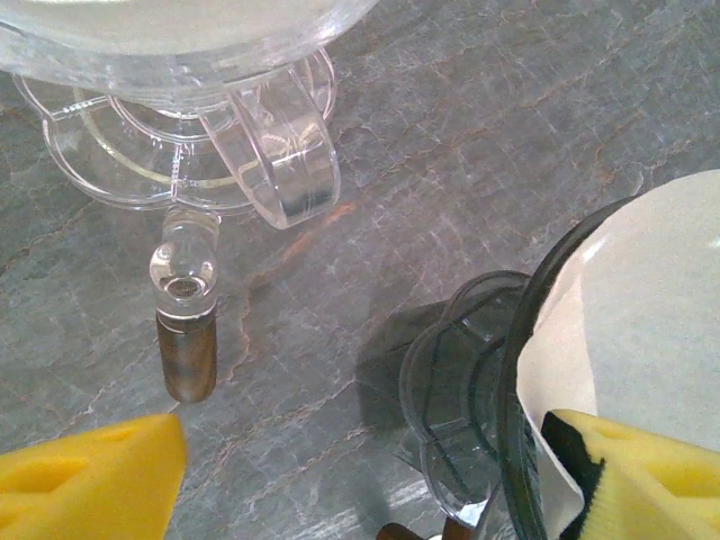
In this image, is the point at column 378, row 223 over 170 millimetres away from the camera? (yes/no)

yes

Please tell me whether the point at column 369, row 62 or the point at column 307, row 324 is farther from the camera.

the point at column 369, row 62

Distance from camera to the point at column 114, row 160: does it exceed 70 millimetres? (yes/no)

yes

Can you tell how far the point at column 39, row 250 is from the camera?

~227 millimetres

